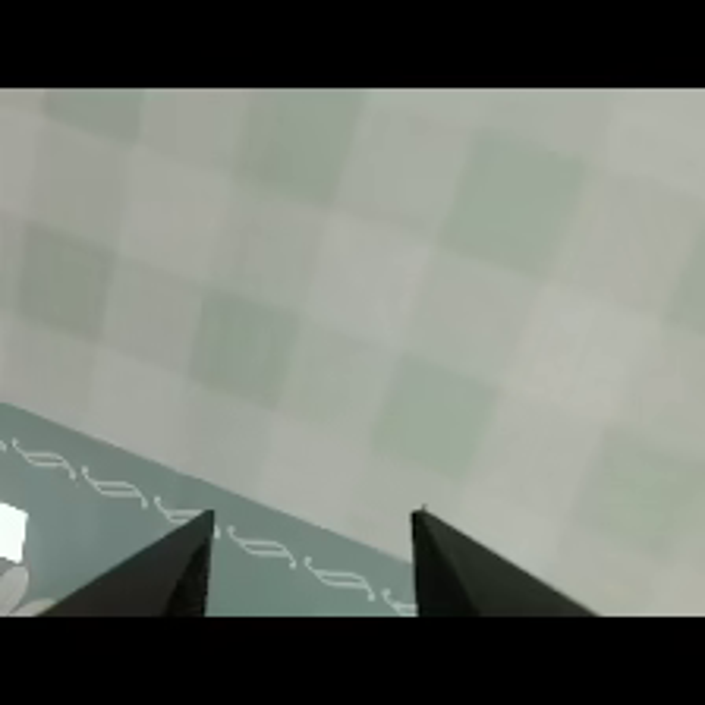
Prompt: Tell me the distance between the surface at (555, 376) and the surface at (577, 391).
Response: 10 mm

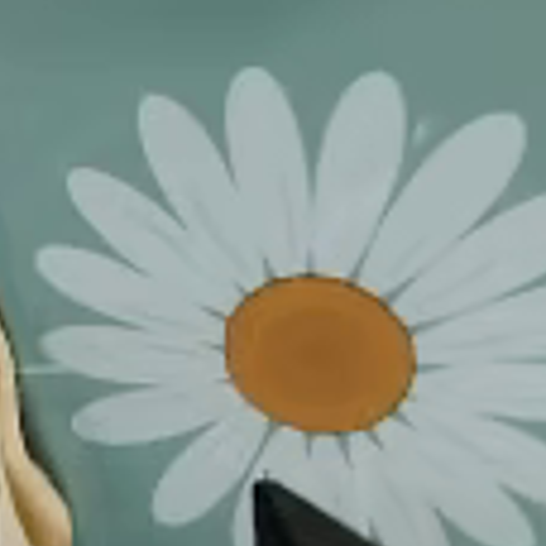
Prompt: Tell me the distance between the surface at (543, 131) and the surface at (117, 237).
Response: 82 mm

